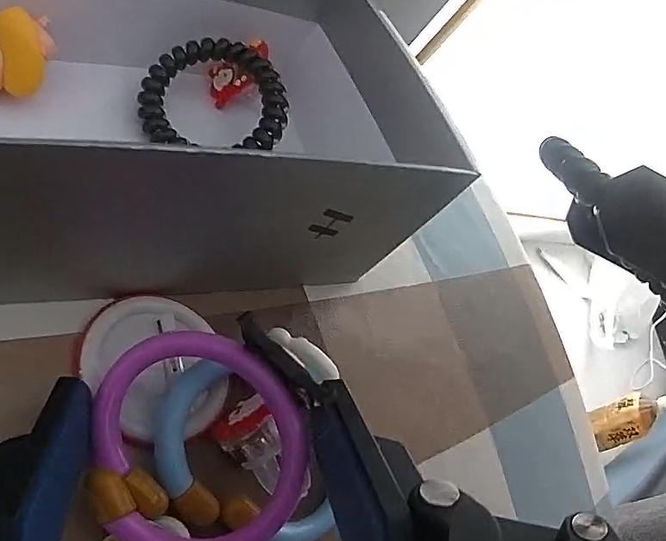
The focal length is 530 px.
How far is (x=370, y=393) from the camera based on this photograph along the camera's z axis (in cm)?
17.1

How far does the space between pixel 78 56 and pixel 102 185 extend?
104mm

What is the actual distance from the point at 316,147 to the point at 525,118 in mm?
542

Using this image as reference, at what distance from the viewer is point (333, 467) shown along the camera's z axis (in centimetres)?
9.8

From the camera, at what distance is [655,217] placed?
0.295 ft

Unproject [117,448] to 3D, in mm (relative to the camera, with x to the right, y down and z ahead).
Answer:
(-45, 39, 104)

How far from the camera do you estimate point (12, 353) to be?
0.111 meters

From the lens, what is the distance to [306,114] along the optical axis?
0.201m

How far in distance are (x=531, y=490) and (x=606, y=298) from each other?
1.322 metres

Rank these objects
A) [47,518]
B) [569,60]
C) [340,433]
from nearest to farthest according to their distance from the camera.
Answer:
1. [47,518]
2. [340,433]
3. [569,60]

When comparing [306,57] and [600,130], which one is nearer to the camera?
[306,57]

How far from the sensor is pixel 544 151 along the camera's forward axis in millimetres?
115

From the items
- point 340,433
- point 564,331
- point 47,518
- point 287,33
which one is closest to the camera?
point 47,518

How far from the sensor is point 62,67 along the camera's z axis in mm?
158

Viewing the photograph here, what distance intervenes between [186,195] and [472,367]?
144 millimetres

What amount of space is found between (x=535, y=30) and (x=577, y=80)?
167 millimetres

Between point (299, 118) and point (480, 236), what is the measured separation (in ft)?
0.353

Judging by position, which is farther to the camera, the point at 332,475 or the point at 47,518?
the point at 332,475

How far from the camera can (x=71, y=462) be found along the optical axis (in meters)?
0.088

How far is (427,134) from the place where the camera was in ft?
0.526

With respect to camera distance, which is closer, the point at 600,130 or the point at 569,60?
the point at 569,60

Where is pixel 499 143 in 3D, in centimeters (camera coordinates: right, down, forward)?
(23.2, -16.6, 68.6)

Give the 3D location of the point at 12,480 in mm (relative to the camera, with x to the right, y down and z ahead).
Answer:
(-50, 35, 70)
